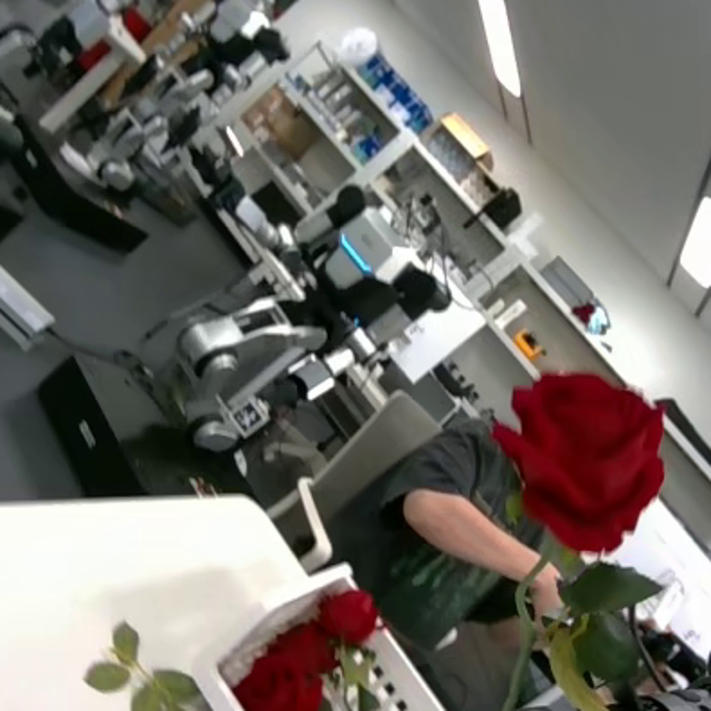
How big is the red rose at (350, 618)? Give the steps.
True size ≈ 6.8 cm
Opposite edges: (319, 618), (377, 618)
Size in pixels = 377 − 319 = 58 px
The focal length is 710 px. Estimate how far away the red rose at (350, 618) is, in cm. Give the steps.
Distance = focal length × true size ÷ size in pixels = 710 × 6.8 ÷ 58 = 83.2 cm
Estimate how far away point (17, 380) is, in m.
2.238
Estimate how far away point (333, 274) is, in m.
2.274
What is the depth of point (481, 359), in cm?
572.8
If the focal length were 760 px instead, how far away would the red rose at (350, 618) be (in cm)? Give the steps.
Distance = focal length × true size ÷ size in pixels = 760 × 6.8 ÷ 58 = 89.1 cm
